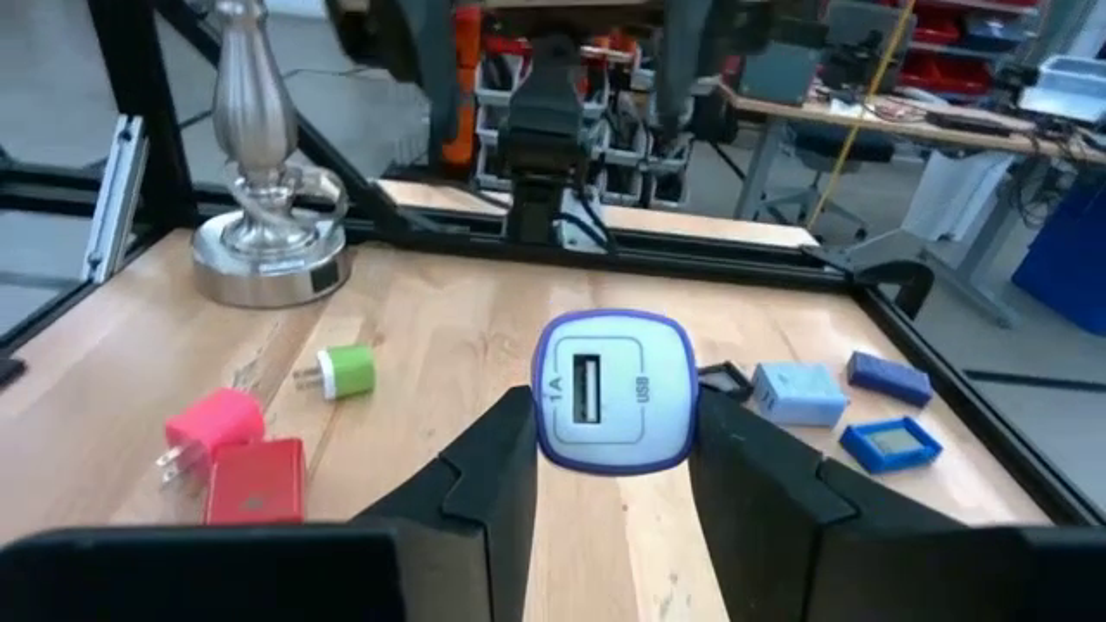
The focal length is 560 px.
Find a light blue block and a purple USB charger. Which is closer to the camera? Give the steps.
Light blue block: pixel (795, 393), depth ~ 40.3 cm
Purple USB charger: pixel (612, 389), depth ~ 9.7 cm
Compare the depths: 9.7 < 40.3
Answer: purple USB charger
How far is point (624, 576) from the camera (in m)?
0.295
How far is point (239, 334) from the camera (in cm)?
41.6
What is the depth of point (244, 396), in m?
0.322
